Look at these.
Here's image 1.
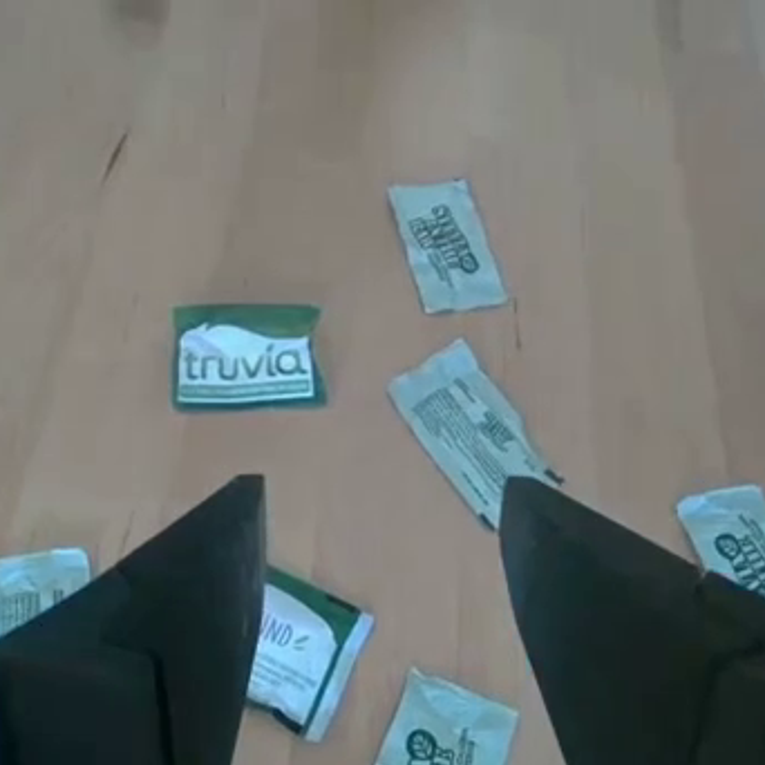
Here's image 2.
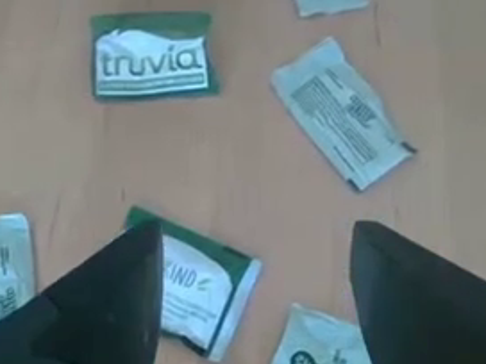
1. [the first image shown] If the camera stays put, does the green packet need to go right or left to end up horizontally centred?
right
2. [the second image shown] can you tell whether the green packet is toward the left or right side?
left
